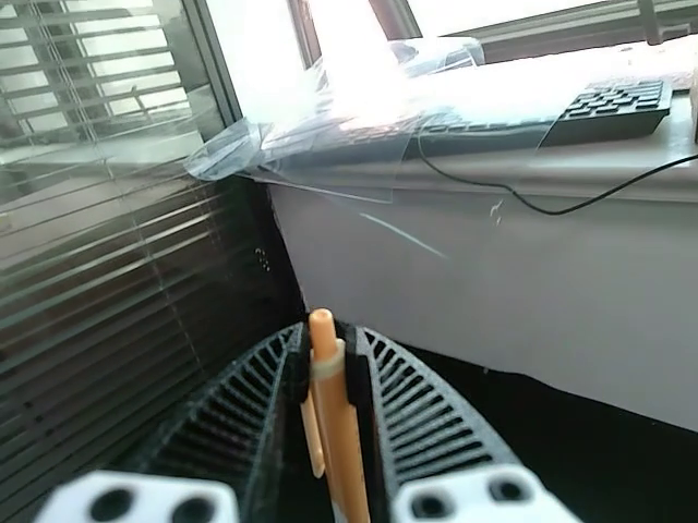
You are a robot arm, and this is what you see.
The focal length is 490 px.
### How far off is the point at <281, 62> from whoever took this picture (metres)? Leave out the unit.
0.733

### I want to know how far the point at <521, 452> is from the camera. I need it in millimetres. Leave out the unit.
482

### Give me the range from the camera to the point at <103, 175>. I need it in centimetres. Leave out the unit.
60.5

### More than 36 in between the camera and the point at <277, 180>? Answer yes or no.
No.

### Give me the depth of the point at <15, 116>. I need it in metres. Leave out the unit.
0.529

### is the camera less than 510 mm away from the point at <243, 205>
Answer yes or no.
No.

